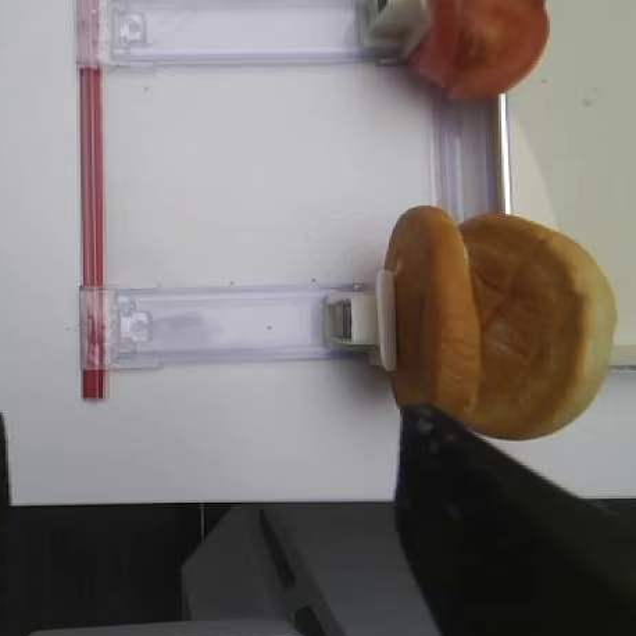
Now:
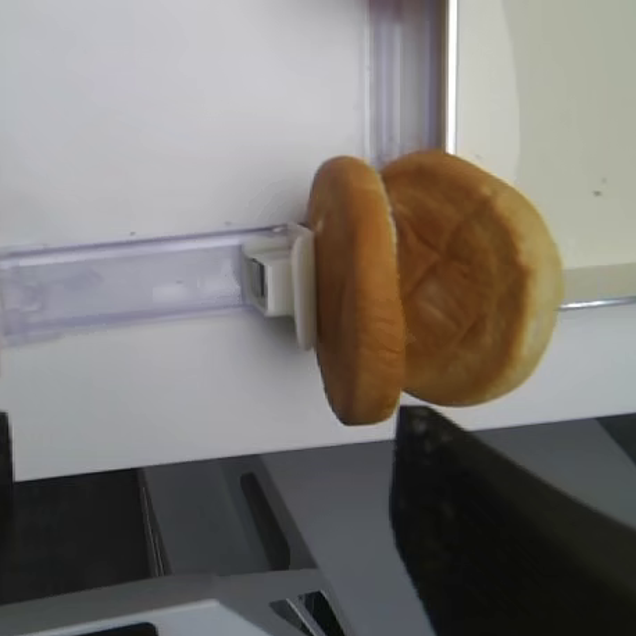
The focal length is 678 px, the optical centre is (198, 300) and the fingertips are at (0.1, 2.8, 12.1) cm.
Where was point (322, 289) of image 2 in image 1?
[401, 323]
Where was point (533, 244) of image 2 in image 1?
[585, 273]
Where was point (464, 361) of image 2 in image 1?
[532, 390]
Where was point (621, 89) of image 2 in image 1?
out of view
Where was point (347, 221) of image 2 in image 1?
[426, 244]
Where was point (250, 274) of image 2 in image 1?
[333, 320]
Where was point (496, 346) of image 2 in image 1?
[560, 370]
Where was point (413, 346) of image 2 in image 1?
[484, 383]
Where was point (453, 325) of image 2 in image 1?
[520, 357]
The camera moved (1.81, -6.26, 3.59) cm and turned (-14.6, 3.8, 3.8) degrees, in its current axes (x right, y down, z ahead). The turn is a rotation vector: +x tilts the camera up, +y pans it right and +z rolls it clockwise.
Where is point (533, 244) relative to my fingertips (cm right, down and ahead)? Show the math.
Match in image 1: (585, 273)
Lens distortion: small
With the camera's turn undone = (585, 273) rotated by (14.6, -3.8, -3.8) degrees = (536, 73)
Parallax in y = 73 - 244 = -171 px
Pixels from centre = 73 - 300 = -227 px
Depth = (focal length * move down - pixels from centre * move ahead) / parallax = (678 * (-6.26) - (-227) * 3.59) / (-171) = (-4244.28 - (-814.93)) / (-171) = -3429.35 / (-171) = 20.1 cm
Right of the camera = (x - centre x) * depth / focal length = (533 - 198) * 20.1 / 678 = 9.9 cm
Down from the camera = (y - centre y) * depth / focal length = (244 - 300) * 20.1 / 678 = -1.7 cm
From the fingertips = (right, down, depth) - fingertips = (9.9, -1.7, 20.1) - (0.1, 2.8, 12.1) = (9.8, -4.5, 8.0) cm
Between the fingers? no
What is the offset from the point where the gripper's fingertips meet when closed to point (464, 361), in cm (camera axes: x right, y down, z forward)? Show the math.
Match in image 1: (532, 390)
Lens distortion: small
With the camera's turn undone = (532, 390) rotated by (14.6, -3.8, -3.8) degrees = (478, 196)
Parallax in y = 196 - 361 = -165 px
Pixels from centre = 196 - 300 = -104 px
Depth = (focal length * move down - pixels from centre * move ahead) / parallax = (678 * (-6.26) - (-104) * 3.59) / (-165) = (-4244.28 - (-373.36)) / (-165) = -3870.92 / (-165) = 23.5 cm
Right of the camera = (x - centre x) * depth / focal length = (464 - 198) * 23.5 / 678 = 9.2 cm
Down from the camera = (y - centre y) * depth / focal length = (361 - 300) * 23.5 / 678 = 2.1 cm
From the fingertips = (right, down, depth) - fingertips = (9.2, 2.1, 23.5) - (0.1, 2.8, 12.1) = (9.1, -0.7, 11.4) cm
Between the fingers? no
